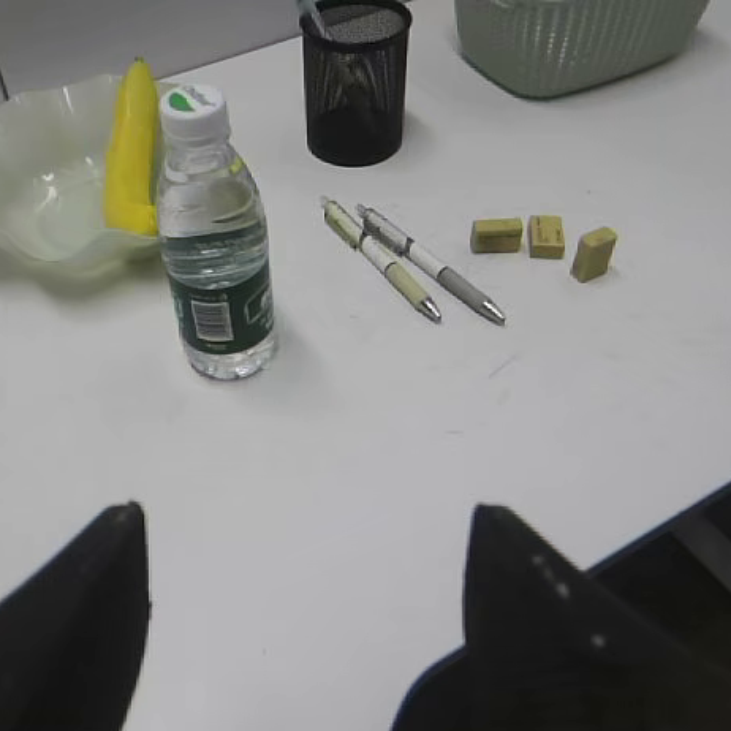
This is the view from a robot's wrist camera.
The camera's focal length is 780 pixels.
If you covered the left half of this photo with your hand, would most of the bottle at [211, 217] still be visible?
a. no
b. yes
a.

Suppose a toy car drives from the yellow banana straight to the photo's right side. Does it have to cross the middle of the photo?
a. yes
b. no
a.

